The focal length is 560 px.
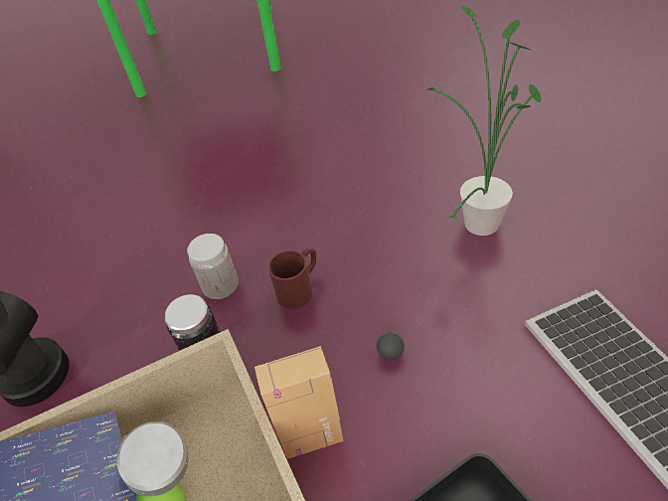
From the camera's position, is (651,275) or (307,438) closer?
(307,438)

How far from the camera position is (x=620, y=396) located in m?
0.78

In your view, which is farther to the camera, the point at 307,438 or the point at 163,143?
the point at 163,143

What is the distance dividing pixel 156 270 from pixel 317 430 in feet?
1.59

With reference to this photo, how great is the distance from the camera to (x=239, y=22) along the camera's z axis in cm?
173.3

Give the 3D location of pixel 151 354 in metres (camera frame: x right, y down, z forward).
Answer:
(-0.308, 0.175, 0.917)

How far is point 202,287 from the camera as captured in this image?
966 mm

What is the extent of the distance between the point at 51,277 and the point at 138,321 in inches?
9.56

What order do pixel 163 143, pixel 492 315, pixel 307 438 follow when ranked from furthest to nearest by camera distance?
pixel 163 143 → pixel 492 315 → pixel 307 438

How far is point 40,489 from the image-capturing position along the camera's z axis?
0.65 meters

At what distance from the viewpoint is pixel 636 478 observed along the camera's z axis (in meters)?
0.72

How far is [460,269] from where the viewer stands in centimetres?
97.6

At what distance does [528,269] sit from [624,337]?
7.11 inches

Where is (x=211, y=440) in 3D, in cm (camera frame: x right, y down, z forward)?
(-18.0, 27.8, 80.1)

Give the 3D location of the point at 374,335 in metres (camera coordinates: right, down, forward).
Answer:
(0.064, 0.137, 0.902)

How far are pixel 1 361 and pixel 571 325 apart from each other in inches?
33.13

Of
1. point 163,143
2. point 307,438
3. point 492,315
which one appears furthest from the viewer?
point 163,143

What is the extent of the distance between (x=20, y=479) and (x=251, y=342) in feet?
1.25

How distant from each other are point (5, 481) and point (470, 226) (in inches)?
31.86

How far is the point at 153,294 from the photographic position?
3.300ft

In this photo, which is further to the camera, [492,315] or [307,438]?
[492,315]

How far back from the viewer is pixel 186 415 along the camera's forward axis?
833mm

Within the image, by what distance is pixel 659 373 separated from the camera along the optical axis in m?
0.80
